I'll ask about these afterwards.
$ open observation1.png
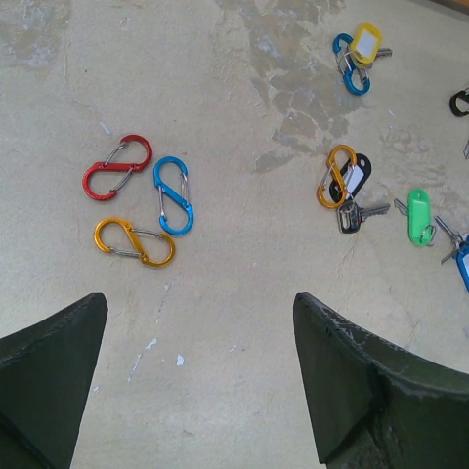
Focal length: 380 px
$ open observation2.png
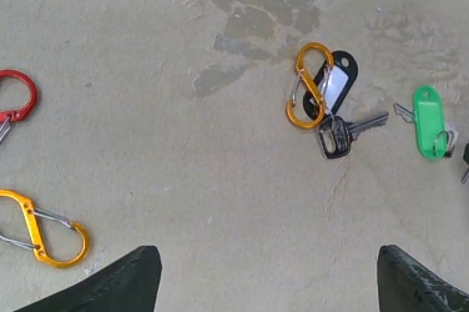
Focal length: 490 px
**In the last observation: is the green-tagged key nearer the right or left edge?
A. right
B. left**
A

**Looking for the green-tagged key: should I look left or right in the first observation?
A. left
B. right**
B

